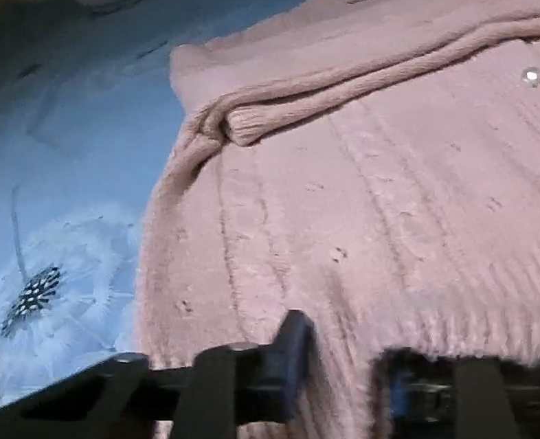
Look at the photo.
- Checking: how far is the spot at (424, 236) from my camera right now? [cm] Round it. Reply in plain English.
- Looking through the camera, the spot at (424, 236) is about 20 centimetres away.
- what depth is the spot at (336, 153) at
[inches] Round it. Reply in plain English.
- The spot at (336, 153) appears at a camera distance of 11 inches.
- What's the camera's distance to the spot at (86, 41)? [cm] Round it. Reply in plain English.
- Relative to the camera, the spot at (86, 41) sits at a depth of 84 centimetres.
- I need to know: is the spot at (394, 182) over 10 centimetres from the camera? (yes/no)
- yes
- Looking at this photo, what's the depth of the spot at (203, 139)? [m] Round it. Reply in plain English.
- Along the camera's viewing axis, the spot at (203, 139) is 0.33 metres out.
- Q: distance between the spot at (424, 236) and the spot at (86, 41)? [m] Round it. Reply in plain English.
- The Euclidean distance from the spot at (424, 236) to the spot at (86, 41) measures 0.82 metres.
